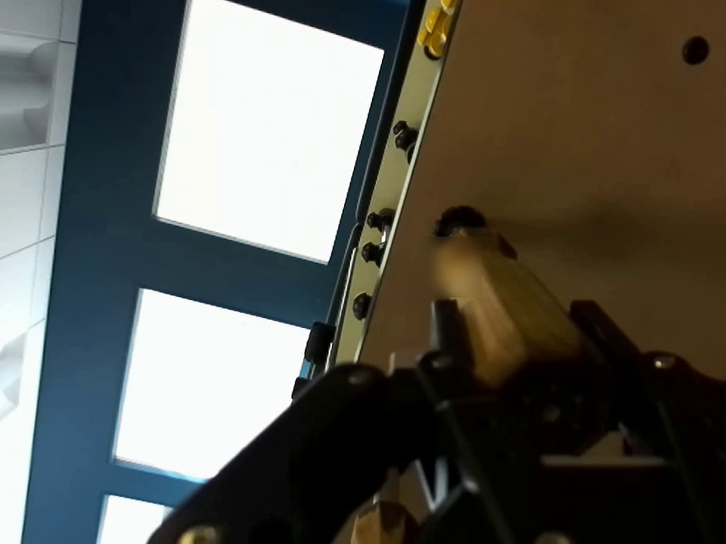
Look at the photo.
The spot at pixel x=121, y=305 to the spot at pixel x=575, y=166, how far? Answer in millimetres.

~4248 millimetres

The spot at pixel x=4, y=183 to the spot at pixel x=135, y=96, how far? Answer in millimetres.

~950 millimetres

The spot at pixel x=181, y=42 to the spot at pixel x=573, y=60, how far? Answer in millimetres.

~3865 millimetres

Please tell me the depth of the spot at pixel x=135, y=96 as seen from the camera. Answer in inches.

~147.3 inches

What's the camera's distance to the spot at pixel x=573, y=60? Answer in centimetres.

~26.7 centimetres

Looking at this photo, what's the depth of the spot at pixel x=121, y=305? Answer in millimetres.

~4114 millimetres

